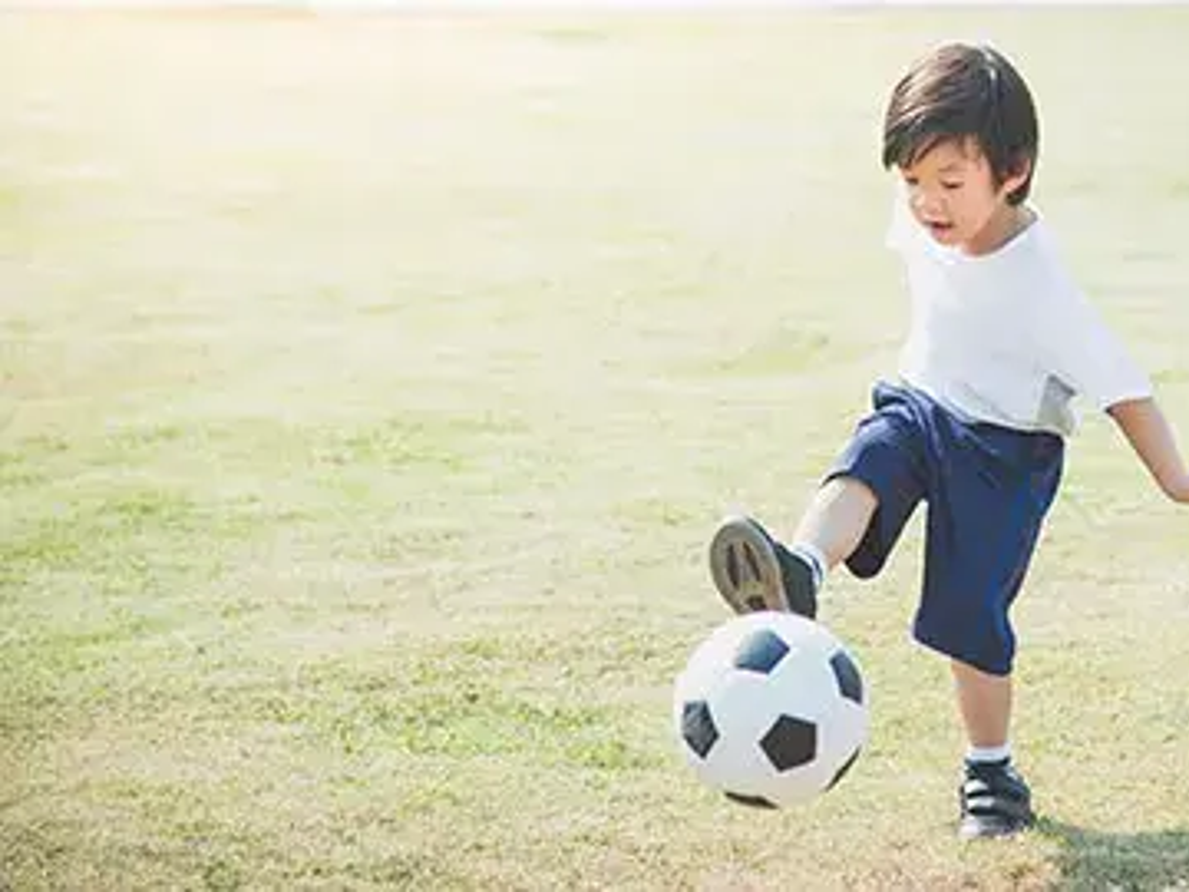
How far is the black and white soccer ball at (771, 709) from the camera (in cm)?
534.3
